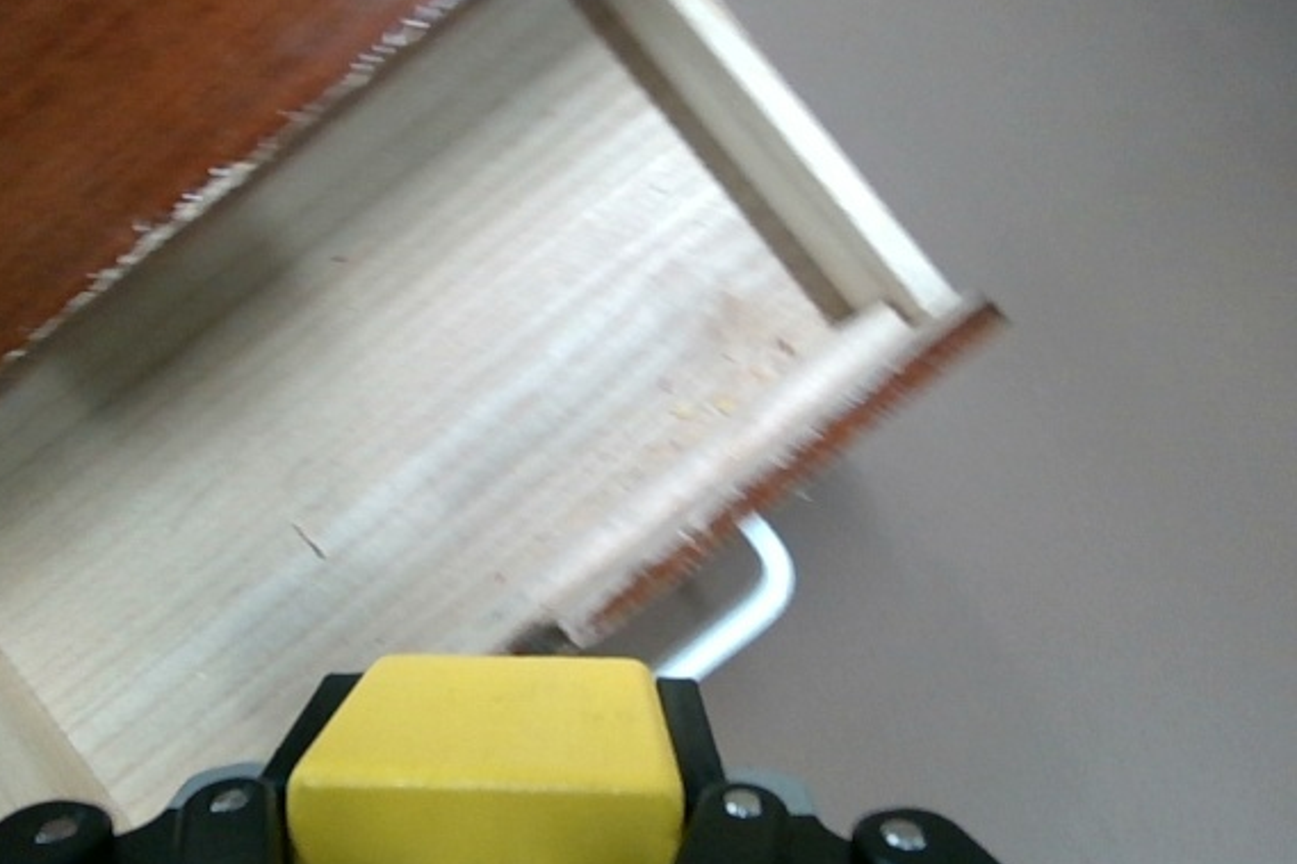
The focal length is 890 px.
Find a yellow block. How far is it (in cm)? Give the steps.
Pixel: (484, 799)
Opposite edges: (288, 802), (682, 802)
Span in pixels = 682 - 288 = 394 px
Physical span ≈ 4.9 cm
Depth = focal length * physical span / span in pixels = 890 * 4.9 / 394 = 11.1 cm
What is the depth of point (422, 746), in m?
0.115
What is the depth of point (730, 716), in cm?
40.5
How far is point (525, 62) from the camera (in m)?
0.295
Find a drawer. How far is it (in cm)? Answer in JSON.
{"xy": [534, 320], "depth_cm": 29.5}
